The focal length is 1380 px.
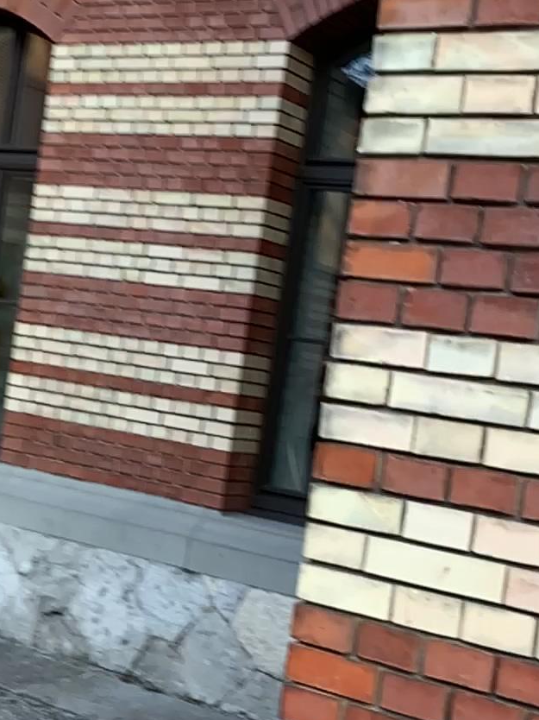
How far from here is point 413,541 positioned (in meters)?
2.23

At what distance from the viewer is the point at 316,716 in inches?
91.2

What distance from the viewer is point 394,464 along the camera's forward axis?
7.42 ft

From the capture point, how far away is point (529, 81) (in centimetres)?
219

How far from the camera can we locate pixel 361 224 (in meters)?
2.31

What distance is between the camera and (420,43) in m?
2.30
